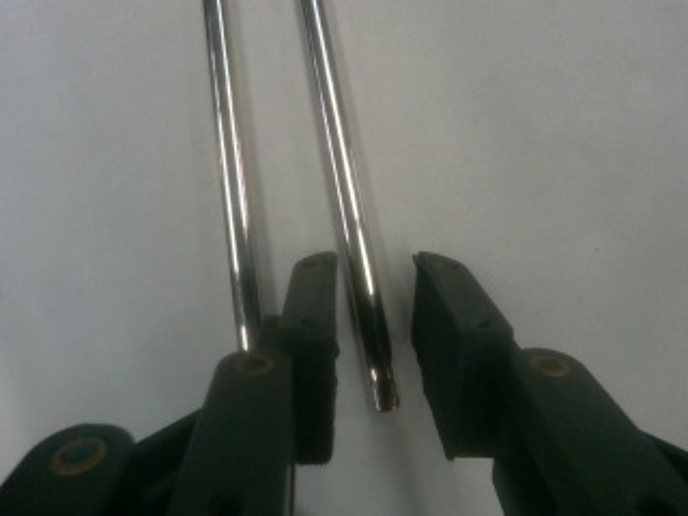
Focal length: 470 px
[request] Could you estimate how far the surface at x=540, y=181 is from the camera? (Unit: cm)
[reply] 12
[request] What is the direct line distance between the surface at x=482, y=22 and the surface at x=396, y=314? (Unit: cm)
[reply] 7
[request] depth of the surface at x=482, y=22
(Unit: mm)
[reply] 115
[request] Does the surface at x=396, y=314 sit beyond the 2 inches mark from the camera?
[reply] yep
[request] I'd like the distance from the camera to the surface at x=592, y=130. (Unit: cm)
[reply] 12
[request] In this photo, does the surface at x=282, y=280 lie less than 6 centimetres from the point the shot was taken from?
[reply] nope
